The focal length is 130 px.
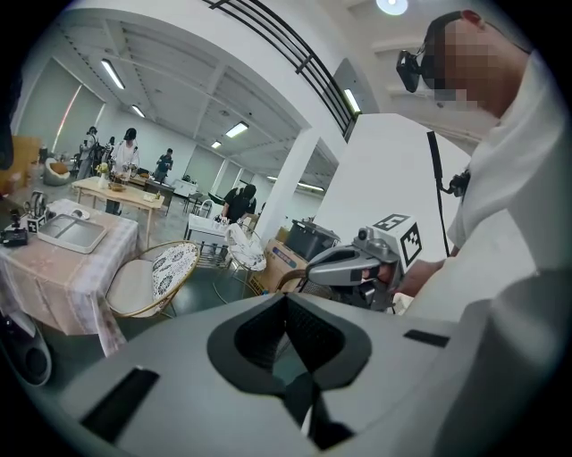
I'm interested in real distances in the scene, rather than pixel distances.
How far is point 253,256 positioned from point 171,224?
111.93 inches

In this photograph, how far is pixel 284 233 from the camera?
4855mm

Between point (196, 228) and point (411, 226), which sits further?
point (196, 228)

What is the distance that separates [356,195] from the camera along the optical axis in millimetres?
2042

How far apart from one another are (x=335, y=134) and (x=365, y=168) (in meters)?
0.810

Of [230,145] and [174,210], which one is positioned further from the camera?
[230,145]

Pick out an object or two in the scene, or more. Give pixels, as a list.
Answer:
- chair (147, 281)

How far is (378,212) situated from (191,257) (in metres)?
2.197

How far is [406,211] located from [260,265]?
2021 millimetres

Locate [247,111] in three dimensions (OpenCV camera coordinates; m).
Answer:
(-0.768, -2.343, 2.144)

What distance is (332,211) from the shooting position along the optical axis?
2.276m

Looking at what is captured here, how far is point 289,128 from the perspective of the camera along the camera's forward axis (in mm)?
2315

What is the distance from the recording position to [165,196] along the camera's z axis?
2.841 metres

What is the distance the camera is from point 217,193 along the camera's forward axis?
500.2 centimetres

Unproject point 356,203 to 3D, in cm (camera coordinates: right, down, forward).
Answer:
(113.9, -38.7, 201.6)

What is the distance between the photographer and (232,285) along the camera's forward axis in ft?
5.067

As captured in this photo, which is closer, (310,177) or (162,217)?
(162,217)

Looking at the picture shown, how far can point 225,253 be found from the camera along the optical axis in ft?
7.897
